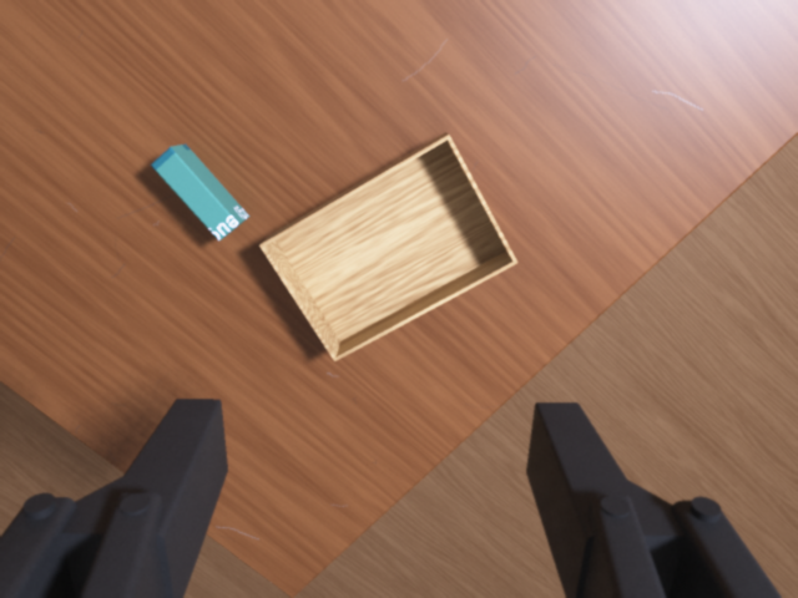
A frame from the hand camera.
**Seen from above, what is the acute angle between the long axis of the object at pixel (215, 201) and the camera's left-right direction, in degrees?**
51

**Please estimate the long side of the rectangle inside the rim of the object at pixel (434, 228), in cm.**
11

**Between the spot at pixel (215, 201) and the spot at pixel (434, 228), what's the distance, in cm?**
12

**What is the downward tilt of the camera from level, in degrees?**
73

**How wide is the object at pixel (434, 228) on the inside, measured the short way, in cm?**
7

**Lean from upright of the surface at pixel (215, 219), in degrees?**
90

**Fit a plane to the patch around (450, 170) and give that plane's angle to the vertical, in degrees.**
90

